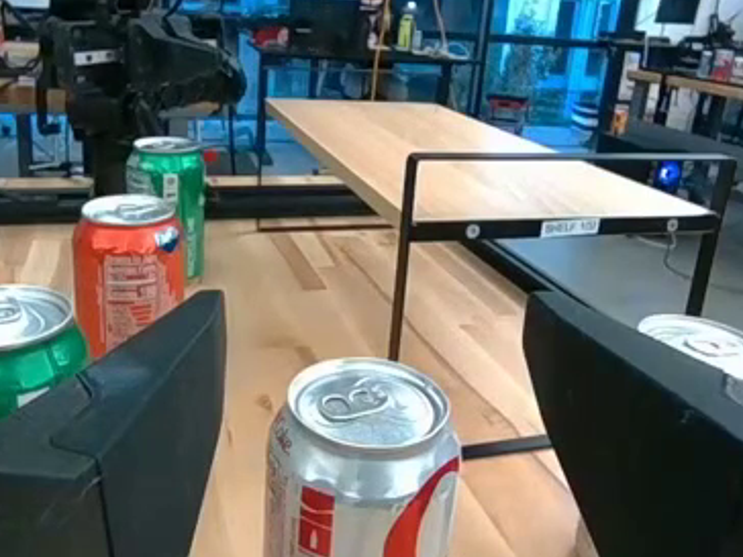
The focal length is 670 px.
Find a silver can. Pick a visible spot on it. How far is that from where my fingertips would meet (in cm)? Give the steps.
Where the fingertips would meet: pixel (396, 326), depth ≈ 10.9 cm
Silver can: pixel (364, 449), depth ≈ 19.6 cm
Ahead = object depth - fingertip depth = 19.6 - 10.9 = 8.7 cm
Right of the fingertips ≈ -0.1 cm
Down from the fingertips ≈ 5.1 cm
Total distance = √(ahead² + right² + down²) = √(8.7² + (-0.1)² + 5.1²) = 10.1 cm
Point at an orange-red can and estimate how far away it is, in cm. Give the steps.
Pixel: (127, 251)
Edge pixels: (74, 277), (184, 277)
Size in the image = 184 - 74 = 110 px
True size ≈ 6.2 cm
Depth = focal length × true size / size in the image = 670 × 6.2 / 110 = 37.8 cm
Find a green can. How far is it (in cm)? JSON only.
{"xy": [1, 347], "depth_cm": 23.5}
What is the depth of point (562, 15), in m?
4.847
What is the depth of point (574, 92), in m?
4.928
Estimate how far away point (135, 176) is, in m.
0.545
